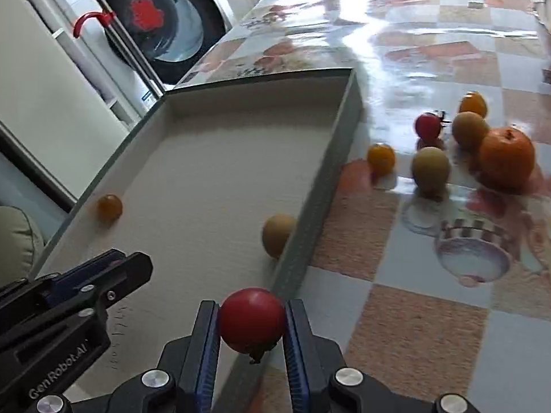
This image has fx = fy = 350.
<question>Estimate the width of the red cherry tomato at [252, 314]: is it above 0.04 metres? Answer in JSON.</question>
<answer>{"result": false}</answer>
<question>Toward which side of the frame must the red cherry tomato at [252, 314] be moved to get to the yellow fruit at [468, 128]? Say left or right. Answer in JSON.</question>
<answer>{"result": "right"}</answer>
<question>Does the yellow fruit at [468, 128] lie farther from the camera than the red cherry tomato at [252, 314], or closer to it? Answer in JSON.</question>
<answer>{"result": "farther"}</answer>
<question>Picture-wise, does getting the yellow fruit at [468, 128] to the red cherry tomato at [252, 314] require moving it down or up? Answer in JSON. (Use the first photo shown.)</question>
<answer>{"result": "down"}</answer>
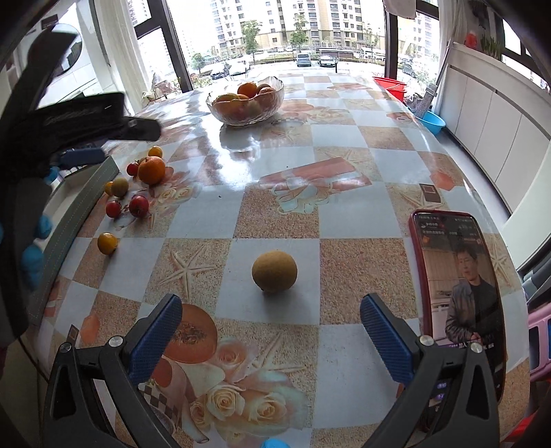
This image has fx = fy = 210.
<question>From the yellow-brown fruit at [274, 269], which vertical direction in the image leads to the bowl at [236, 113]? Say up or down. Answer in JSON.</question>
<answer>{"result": "up"}</answer>
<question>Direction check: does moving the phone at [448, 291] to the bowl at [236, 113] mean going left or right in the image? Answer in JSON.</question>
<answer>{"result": "left"}</answer>
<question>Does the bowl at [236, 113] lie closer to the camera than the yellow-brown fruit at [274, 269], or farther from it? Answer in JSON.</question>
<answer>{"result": "farther"}</answer>
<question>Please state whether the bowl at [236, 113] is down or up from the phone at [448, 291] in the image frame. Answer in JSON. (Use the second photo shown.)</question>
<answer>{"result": "up"}</answer>
